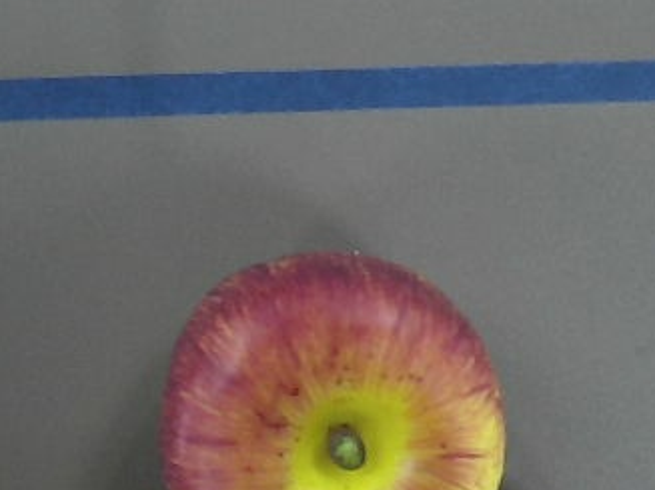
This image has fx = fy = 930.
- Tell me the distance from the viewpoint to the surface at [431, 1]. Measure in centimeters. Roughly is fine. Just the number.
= 22
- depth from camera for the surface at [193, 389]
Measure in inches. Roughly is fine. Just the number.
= 7
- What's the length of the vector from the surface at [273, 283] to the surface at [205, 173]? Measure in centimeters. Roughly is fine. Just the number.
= 6
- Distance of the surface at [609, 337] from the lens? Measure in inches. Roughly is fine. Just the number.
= 9
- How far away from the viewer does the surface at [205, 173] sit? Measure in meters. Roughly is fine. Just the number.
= 0.22
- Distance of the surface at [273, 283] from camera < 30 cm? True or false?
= true
